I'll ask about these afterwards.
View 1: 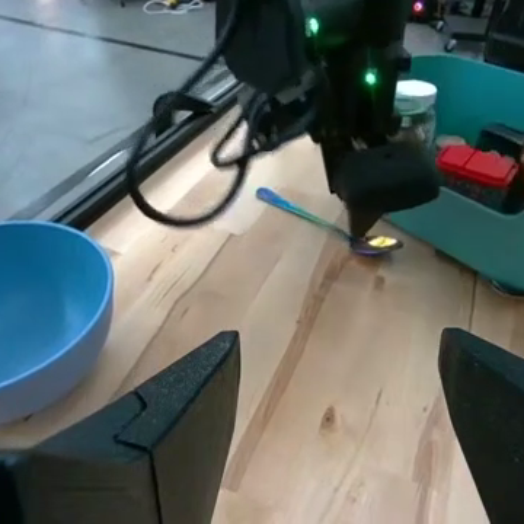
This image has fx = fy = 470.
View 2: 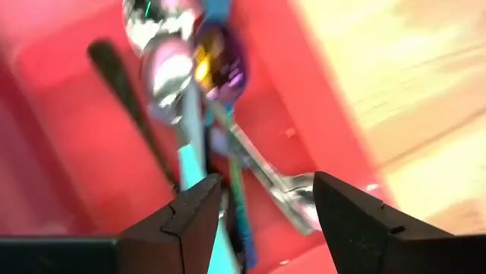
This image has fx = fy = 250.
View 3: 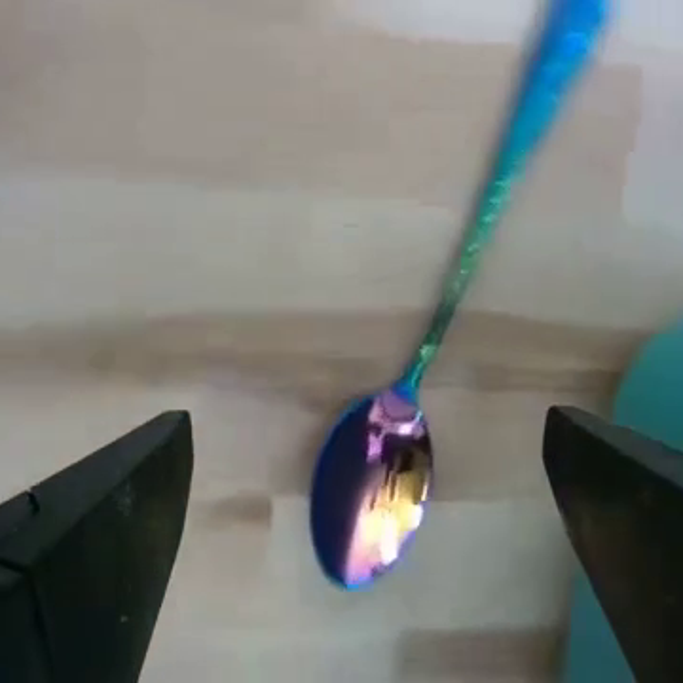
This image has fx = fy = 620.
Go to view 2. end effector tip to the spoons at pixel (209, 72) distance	7.9 cm.
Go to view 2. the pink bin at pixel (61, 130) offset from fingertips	Left by 14.1 cm, up by 0.2 cm and forward by 6.8 cm.
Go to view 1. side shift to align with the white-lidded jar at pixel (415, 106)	Right by 10.0 cm.
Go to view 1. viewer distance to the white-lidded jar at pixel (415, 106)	45.4 cm.
